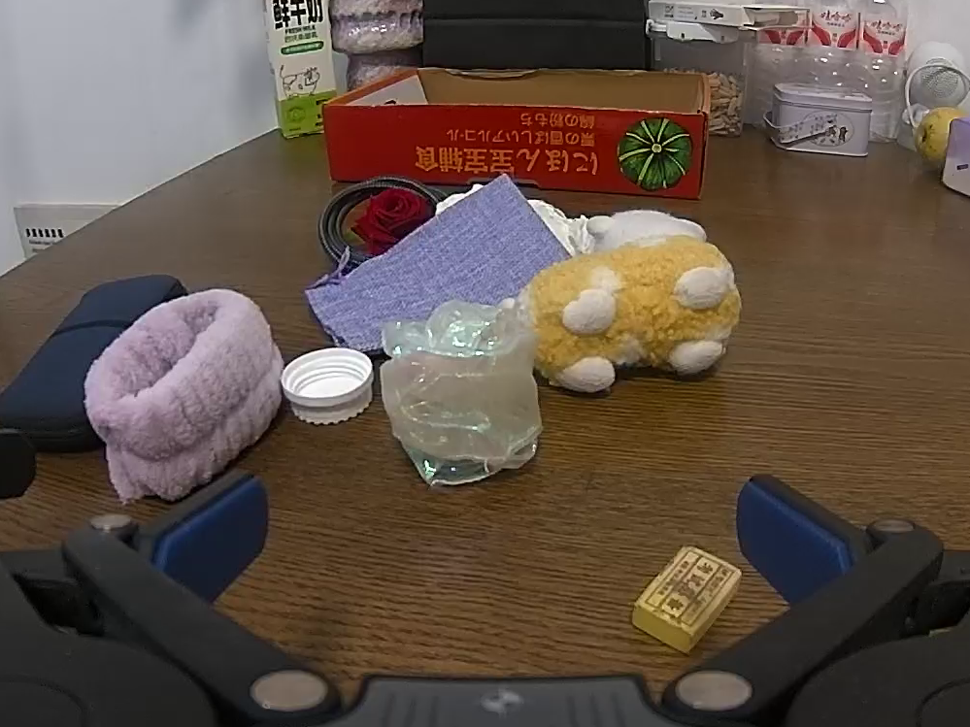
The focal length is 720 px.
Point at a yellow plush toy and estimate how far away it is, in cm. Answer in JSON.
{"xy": [661, 303], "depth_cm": 30.6}
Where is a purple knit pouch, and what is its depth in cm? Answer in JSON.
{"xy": [484, 246], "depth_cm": 41.4}
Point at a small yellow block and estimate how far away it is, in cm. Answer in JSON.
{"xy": [678, 605], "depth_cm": 19.6}
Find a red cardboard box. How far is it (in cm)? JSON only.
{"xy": [629, 132], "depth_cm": 54.6}
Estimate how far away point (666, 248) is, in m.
0.317
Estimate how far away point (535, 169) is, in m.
0.580
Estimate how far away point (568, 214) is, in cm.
53.6
